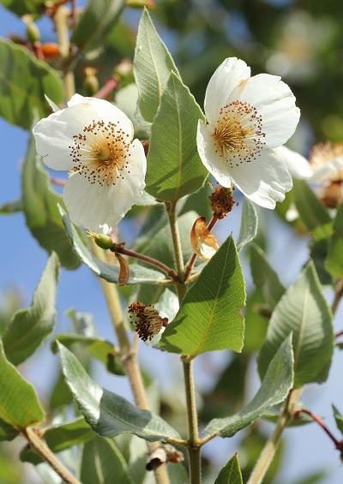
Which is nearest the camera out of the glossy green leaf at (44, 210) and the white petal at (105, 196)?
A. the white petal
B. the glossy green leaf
A. the white petal

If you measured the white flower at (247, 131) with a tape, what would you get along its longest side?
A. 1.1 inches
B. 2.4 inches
B. 2.4 inches

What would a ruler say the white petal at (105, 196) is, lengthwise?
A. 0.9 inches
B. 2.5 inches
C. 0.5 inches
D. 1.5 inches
D. 1.5 inches

